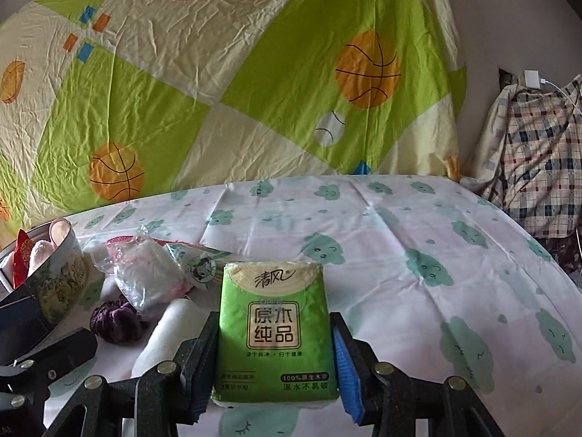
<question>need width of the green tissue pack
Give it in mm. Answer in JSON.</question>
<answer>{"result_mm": 48}</answer>
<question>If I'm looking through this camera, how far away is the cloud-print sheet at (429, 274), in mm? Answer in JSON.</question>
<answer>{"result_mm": 220}</answer>
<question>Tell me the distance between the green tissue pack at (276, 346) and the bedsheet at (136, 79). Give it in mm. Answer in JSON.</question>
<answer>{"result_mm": 514}</answer>
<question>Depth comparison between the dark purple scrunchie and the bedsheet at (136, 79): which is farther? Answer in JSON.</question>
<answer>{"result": "bedsheet"}</answer>
